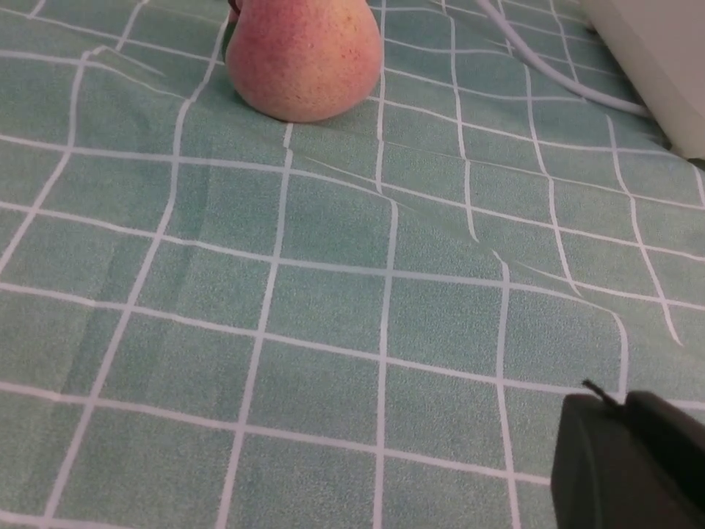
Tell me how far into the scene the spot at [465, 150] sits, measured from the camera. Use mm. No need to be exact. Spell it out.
Three hundred seventy-three millimetres.

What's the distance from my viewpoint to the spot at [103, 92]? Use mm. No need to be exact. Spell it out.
Two hundred seventy-five millimetres.

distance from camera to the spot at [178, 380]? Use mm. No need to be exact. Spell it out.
Two hundred fourteen millimetres.

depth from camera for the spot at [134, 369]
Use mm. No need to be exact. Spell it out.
Two hundred twelve millimetres.

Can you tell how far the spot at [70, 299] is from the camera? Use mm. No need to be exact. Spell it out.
Two hundred twenty-three millimetres.

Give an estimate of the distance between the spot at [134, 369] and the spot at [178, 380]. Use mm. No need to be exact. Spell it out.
Fourteen millimetres.

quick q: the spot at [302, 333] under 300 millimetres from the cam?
Yes.

